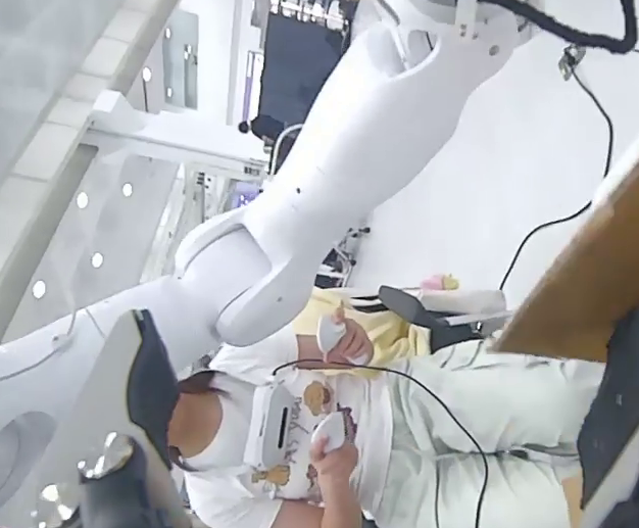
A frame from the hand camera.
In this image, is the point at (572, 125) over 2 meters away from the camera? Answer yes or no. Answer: no
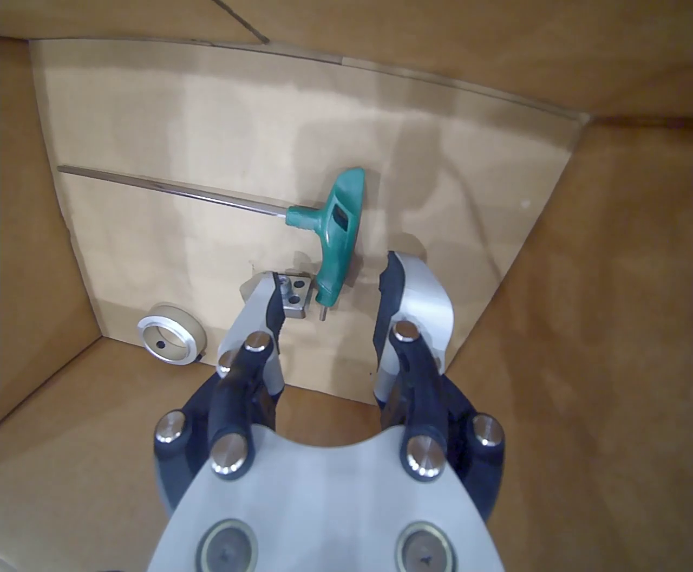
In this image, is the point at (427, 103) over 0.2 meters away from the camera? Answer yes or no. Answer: no
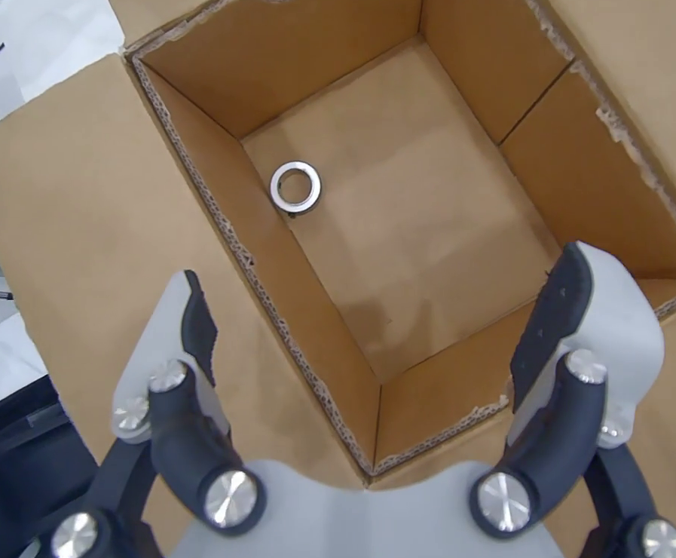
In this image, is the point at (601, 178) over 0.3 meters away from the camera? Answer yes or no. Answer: no
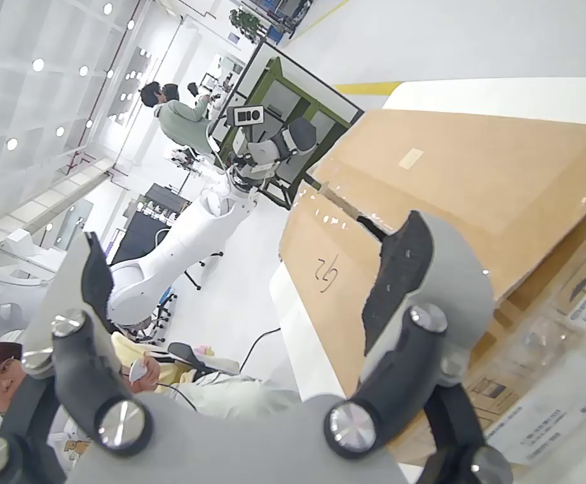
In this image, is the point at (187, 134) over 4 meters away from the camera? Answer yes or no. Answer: no
